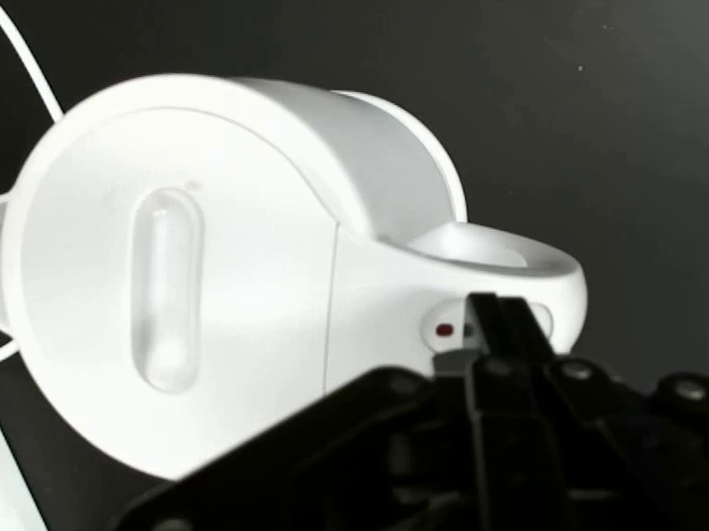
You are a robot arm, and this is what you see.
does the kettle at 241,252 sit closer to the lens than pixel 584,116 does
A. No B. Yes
B

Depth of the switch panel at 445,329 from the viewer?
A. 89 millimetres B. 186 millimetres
B

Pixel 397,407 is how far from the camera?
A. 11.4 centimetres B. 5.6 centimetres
A

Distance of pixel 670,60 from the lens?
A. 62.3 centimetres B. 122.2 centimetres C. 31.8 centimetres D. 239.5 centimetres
C

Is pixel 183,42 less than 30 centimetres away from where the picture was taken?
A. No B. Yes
A

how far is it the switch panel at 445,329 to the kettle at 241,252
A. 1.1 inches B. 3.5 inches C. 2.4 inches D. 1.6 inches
C

